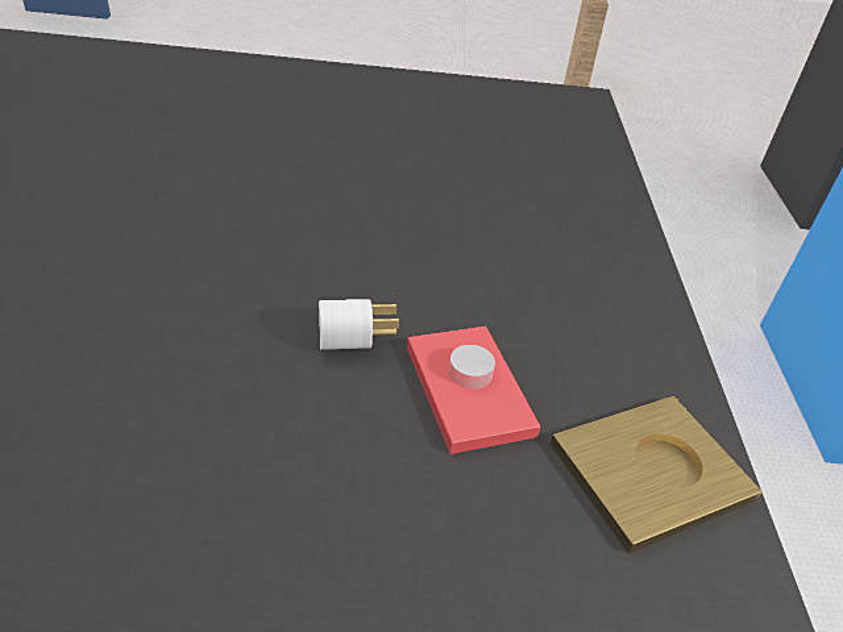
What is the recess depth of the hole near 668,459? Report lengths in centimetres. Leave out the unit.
0.6
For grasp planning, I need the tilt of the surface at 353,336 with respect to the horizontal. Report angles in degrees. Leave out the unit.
88
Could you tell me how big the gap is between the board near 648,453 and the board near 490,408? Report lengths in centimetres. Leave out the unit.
0.7
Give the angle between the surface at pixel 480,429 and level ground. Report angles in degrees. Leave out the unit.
1
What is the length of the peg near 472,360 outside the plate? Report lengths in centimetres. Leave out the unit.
1.0
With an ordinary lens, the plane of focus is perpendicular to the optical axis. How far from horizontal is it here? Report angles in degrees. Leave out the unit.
49
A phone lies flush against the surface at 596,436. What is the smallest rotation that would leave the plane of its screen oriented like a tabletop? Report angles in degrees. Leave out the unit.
0
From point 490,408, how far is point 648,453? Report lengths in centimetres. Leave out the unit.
8.5
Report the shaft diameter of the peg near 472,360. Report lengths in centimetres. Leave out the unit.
2.5
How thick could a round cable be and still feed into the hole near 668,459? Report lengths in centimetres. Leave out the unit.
3.4
